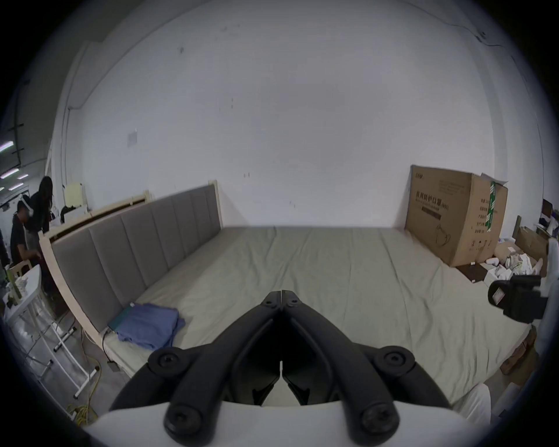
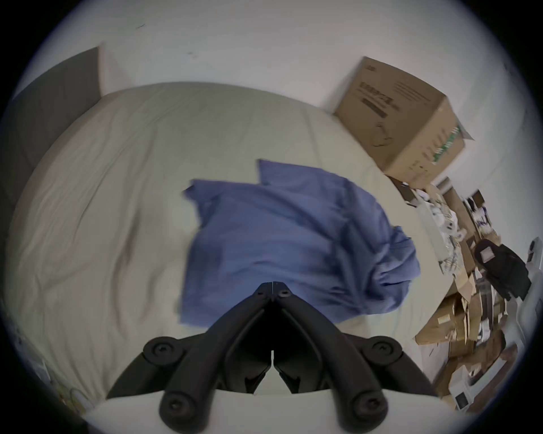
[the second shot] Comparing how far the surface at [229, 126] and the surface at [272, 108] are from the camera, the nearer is the surface at [229, 126].
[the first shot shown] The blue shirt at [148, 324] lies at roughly 14.3 inches from the camera.
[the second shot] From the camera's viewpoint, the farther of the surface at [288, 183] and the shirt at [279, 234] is the surface at [288, 183].
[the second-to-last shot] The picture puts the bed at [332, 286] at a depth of 23.0 inches.
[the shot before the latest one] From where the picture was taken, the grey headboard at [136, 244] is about 20.5 inches away.
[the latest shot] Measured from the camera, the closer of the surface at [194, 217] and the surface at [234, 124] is the surface at [194, 217].
